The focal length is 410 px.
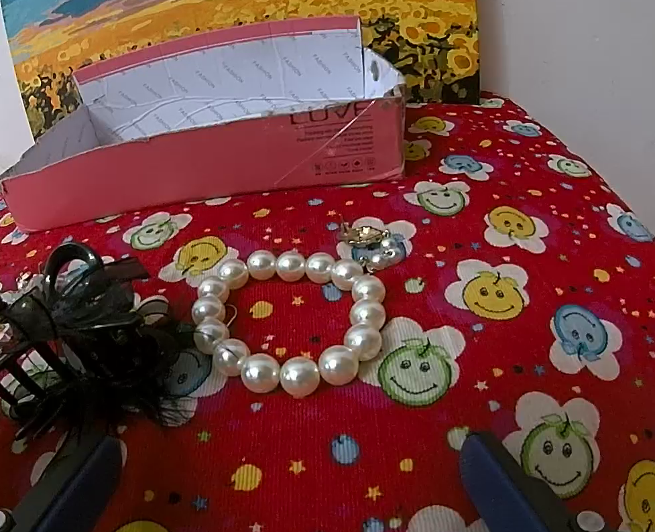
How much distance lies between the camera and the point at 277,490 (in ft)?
0.344

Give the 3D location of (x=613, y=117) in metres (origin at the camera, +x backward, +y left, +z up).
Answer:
(-0.408, -0.366, 0.200)

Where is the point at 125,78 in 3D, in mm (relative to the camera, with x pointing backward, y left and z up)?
(-328, 184, 185)

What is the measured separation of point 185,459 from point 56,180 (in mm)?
204

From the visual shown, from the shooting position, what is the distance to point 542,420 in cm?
11.5

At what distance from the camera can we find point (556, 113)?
41.4cm

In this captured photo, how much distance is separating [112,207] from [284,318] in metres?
0.155

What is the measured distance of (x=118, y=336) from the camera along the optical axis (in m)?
0.122

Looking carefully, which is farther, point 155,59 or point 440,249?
point 155,59

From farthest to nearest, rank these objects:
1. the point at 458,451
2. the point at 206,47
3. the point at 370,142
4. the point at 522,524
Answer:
the point at 206,47 > the point at 370,142 > the point at 458,451 > the point at 522,524

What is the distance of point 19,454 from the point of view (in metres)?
0.111

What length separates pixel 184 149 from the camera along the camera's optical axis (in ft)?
0.709

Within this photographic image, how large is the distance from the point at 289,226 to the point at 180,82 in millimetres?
233

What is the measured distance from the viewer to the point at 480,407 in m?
0.122

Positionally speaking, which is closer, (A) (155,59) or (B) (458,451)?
(B) (458,451)

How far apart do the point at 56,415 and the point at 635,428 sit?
21.5cm

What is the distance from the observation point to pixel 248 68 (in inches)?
13.33

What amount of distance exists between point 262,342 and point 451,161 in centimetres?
18.3

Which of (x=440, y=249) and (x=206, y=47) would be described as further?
(x=206, y=47)

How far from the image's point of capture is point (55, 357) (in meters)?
0.116

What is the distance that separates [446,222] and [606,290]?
8.8 cm

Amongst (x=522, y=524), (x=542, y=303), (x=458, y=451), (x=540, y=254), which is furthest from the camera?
(x=540, y=254)

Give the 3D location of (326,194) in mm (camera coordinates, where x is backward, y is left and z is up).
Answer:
(-233, 0, 41)
